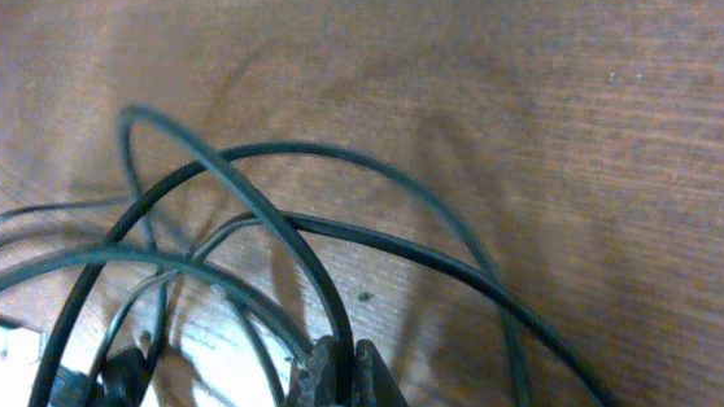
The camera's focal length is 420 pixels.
Please verify whether the lens is less than 6 centimetres from the surface at (253, 328).
Answer: No.
Is the distance from the camera to the surface at (231, 349) smaller than the distance from the camera to the surface at (363, 335)?
Answer: No.
How far back from the surface at (436, 34) is the surface at (213, 56) along the optical axis?
Answer: 6.4 centimetres.
What's the depth of the surface at (535, 145) in this frame?
Answer: 10.3 centimetres.
How much is the distance from the surface at (436, 34) to the surface at (535, 145)?
Answer: 4.8 centimetres.
How far away does the surface at (166, 149) sit from the point where this was shot?
Answer: 19.3 centimetres.
What's the 3D distance the surface at (363, 335) to the surface at (253, 328)?
Answer: 4.2 centimetres.
